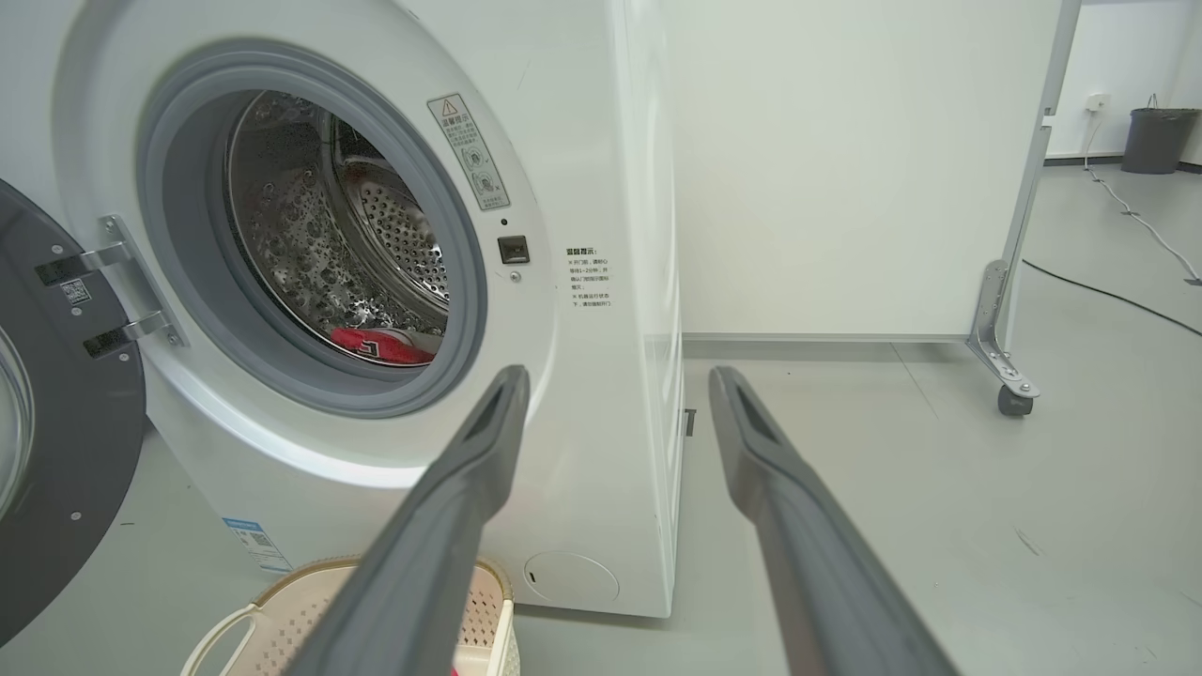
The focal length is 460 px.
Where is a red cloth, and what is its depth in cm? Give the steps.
Position in the image: (373, 344)
Endpoints: (336, 343), (421, 349)
Size in pixels = √((421 - 336)² + (349 - 343)²) = 85 px
Actual size ≈ 9.2 cm
Depth = focal length × actual size / size in pixels = 460 × 9.2 / 85 = 49.8 cm
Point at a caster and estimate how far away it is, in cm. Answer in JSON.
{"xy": [1016, 407], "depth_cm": 73.6}
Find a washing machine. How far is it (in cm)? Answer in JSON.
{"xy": [348, 184], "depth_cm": 69.3}
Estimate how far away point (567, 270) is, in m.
0.315
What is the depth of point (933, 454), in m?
0.699
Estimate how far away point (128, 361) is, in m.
0.401
